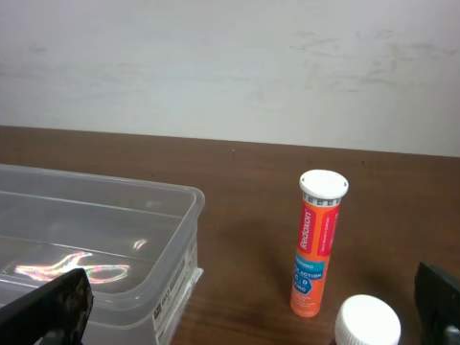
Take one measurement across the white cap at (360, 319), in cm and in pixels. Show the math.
True size: about 3.0 cm
Edges: (335, 319), (399, 319)
Size in the image = 399 - 335 = 64 px
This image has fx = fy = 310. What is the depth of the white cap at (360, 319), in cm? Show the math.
Distance from the camera = focal length * true size / size in the image = 310 * 3.0 / 64 = 14.5 cm
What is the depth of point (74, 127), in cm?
67.8
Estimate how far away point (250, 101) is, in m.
0.583
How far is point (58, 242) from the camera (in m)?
0.354
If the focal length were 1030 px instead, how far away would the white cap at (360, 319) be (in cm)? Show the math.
Distance from the camera = focal length * true size / size in the image = 1030 * 3.0 / 64 = 48.3 cm
